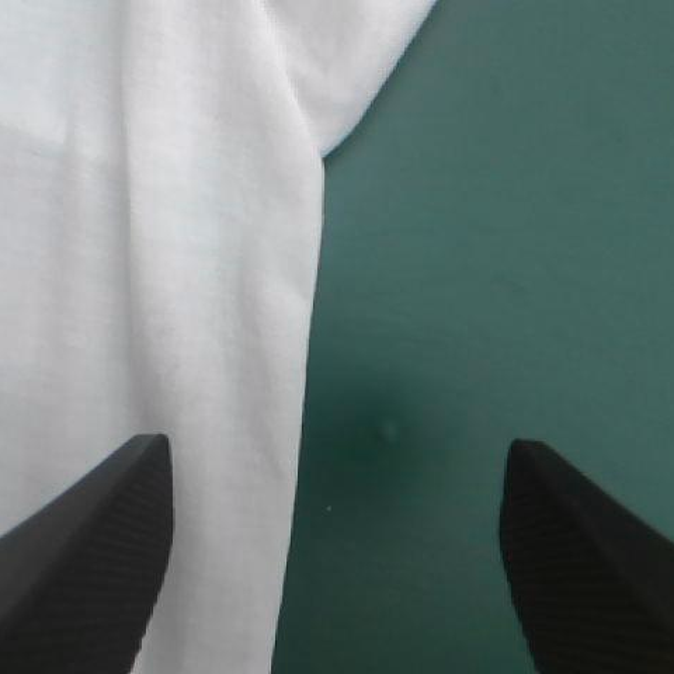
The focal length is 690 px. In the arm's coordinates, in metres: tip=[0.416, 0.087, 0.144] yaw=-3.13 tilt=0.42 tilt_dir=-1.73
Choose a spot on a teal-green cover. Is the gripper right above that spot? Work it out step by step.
Teal-green cover: at (556, 211)
Spot straight below the gripper: (318, 439)
Gap right in the image ≈ 0.063 m
Gap up in the image ≈ 0.061 m
Image right, in the arm's axes = (cos(yaw), sin(yaw)) = (cos(-3.13), sin(-3.13)) = (-1.000, -0.012)
Image up, in the arm's axes = (-sin(yaw), cos(yaw)) = (0.012, -1.000)
Move = gap right × image right + gap up × image up = 0.063 × (-1.000, -0.012) + 0.061 × (0.012, -1.000) = (-0.062, -0.062) m
New position = tip + move = (0.416, 0.087) + (-0.062, -0.062) = (0.354, 0.025) m
Distance to move = √((-0.062)² + (-0.062)²) = 0.088 m
Lined up (within 0.02 m)? 0.088 ≥ 0.02, so no
